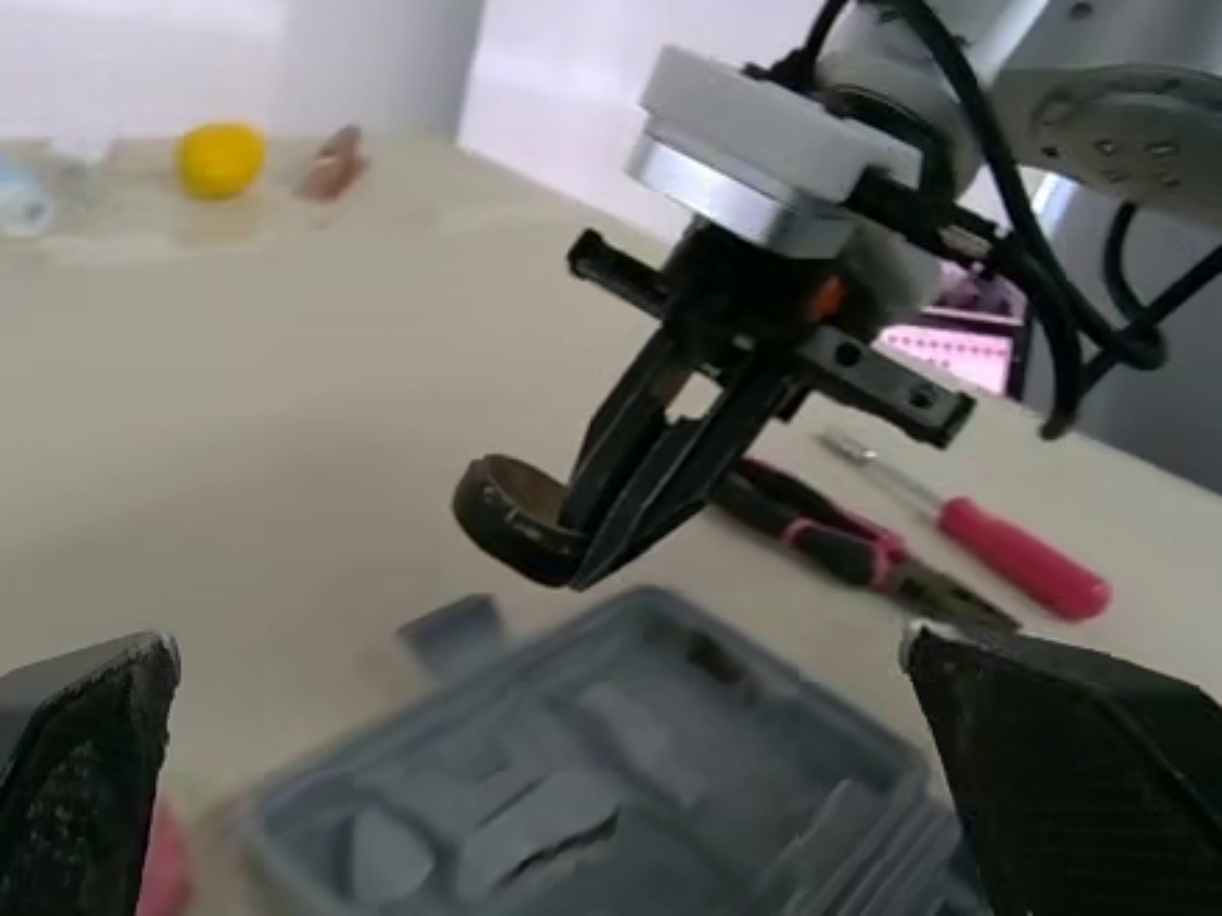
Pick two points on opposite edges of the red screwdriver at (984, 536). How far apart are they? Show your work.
True size: about 16.7 cm
Edge pixels: (825, 434), (1102, 611)
Size in the image = sqrt((1102 - 825)^2 + (611 - 434)^2) = 329 px
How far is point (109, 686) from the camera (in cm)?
8.5
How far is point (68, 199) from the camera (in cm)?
65.9
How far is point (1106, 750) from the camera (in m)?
0.074
